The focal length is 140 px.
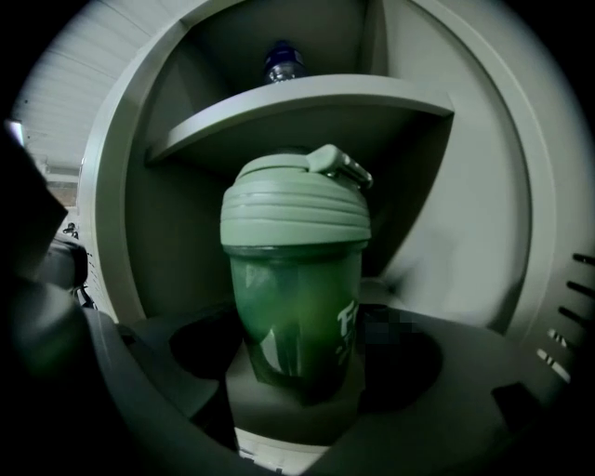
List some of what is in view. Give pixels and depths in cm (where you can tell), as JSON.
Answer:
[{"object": "translucent green plastic shaker bottle", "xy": [296, 278], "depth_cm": 7.1}, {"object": "pale grey metal locker", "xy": [455, 232]}]

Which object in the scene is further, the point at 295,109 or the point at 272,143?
the point at 272,143

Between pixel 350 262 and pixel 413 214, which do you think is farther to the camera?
pixel 413 214

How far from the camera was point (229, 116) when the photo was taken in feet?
0.254

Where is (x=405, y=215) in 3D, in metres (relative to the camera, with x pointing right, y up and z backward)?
(0.138, 0.028, -0.154)

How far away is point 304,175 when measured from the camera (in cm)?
6.8

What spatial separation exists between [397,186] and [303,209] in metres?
0.175

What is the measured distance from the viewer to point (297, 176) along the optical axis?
6.8 cm

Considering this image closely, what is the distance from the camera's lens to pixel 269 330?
3.01 inches

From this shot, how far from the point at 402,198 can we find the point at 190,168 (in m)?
0.288

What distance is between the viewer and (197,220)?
17.6 cm

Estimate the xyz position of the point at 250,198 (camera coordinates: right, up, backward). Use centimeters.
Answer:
(-2.5, 2.0, -7.1)

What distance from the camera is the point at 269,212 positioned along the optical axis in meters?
0.068

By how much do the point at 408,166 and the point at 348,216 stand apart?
13.9 cm

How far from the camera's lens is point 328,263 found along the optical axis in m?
0.073

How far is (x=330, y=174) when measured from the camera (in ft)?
0.228

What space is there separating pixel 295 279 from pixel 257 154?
151 mm

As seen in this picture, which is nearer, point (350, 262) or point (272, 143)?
point (350, 262)
